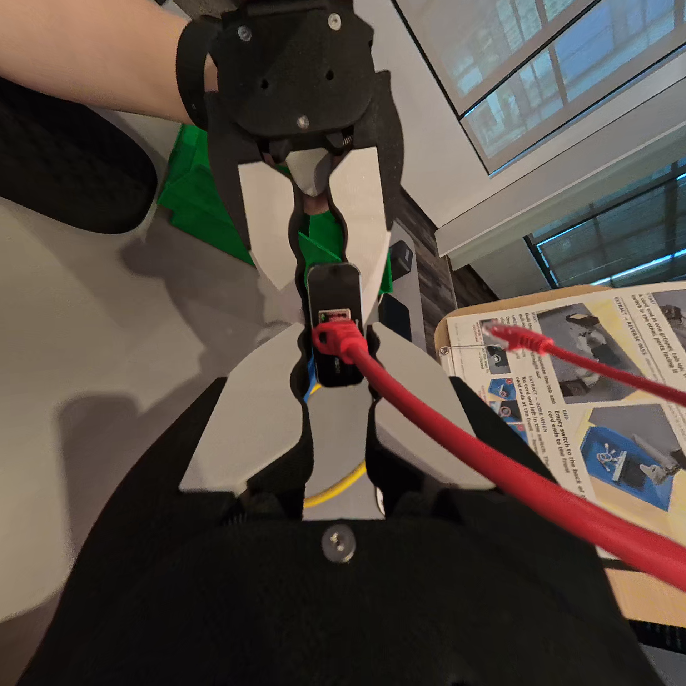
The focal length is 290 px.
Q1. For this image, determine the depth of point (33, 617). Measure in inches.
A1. 7.0 in

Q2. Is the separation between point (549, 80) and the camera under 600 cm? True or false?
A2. true

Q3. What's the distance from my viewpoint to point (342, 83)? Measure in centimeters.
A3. 13.3 cm

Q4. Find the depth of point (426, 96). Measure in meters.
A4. 2.369 m

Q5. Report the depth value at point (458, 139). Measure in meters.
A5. 2.654 m

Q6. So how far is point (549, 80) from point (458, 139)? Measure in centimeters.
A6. 73.2 cm

